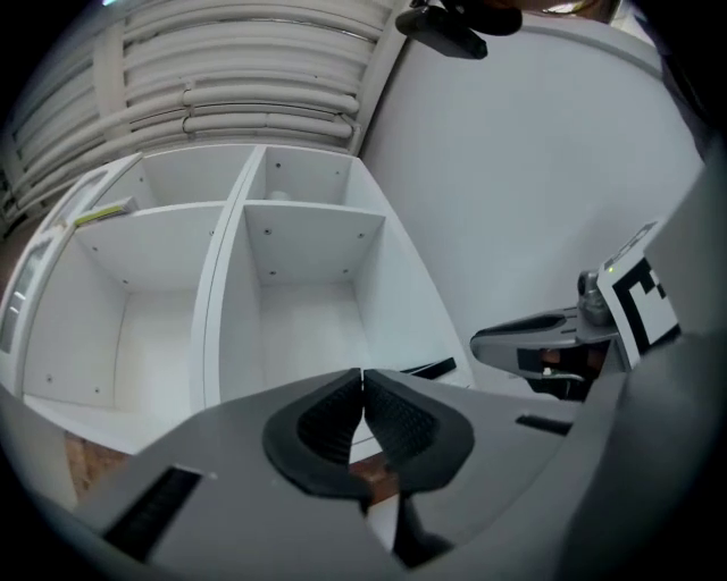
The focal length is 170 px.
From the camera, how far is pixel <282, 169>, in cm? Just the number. 43.4
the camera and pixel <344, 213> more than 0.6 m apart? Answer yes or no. No
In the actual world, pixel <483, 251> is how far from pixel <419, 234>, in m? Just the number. 0.323
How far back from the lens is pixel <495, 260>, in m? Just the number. 0.448
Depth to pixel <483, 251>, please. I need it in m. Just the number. 0.483
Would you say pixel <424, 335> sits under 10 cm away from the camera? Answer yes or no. No
